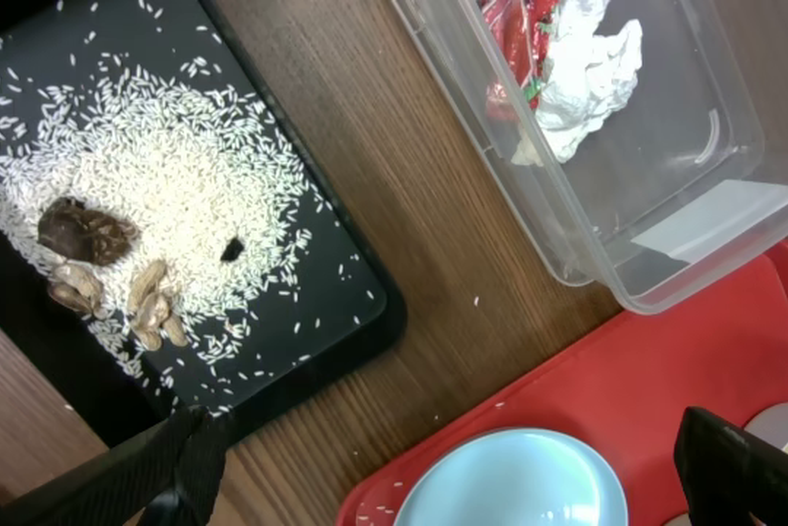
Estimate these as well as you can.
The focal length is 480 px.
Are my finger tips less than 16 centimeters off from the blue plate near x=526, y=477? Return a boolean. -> false
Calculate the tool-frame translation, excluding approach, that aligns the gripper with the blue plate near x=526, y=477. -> right by 5.9 centimeters, down by 23.4 centimeters
